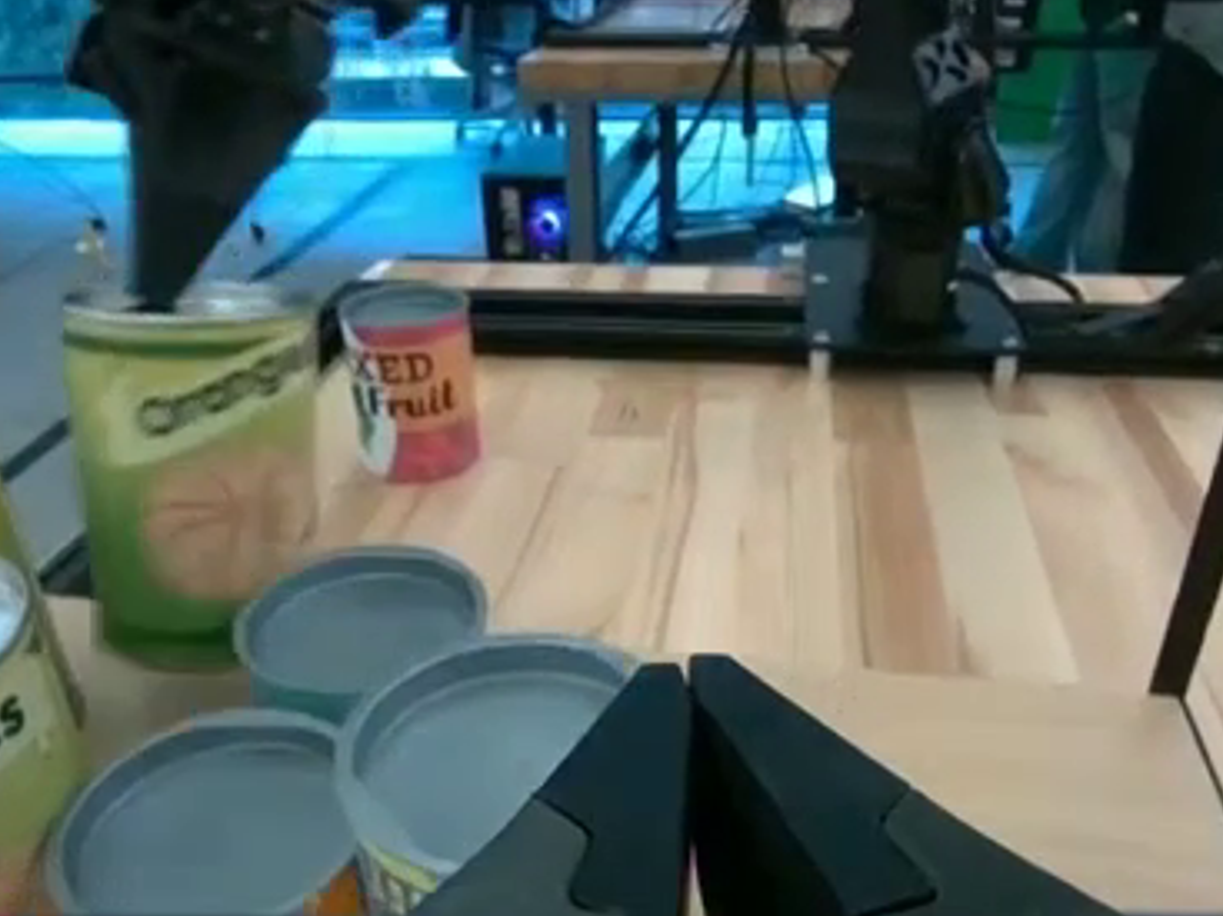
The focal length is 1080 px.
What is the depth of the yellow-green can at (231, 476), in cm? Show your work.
True size: about 7.0 cm
Endpoints: (81, 476), (314, 476)
Size in the image = 314 - 81 = 233 px
Depth = focal length * true size / size in the image = 1080 * 7.0 / 233 = 32.4 cm
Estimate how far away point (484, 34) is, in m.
4.018
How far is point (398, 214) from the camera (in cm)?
363.2
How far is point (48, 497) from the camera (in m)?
2.244
